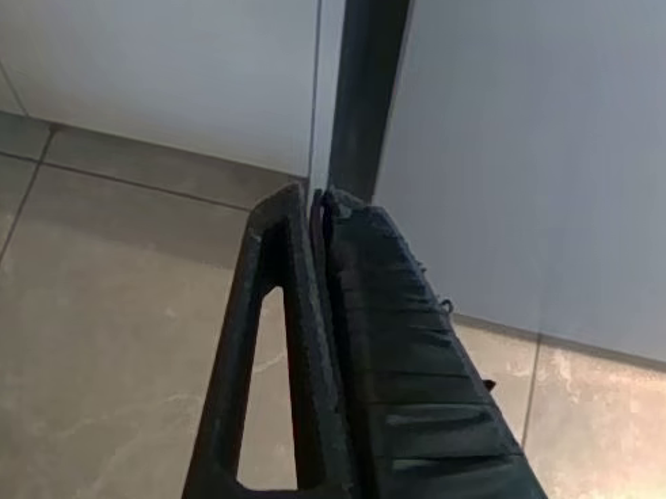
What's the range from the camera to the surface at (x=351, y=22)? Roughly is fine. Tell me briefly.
Seen from the camera, the surface at (x=351, y=22) lies at a depth of 67 centimetres.
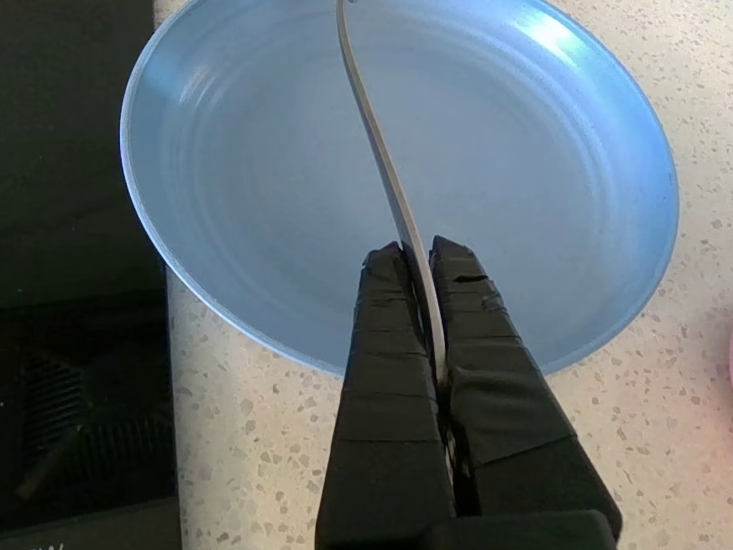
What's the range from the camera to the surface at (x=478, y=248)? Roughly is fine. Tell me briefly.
Seen from the camera, the surface at (x=478, y=248) lies at a depth of 20 centimetres.
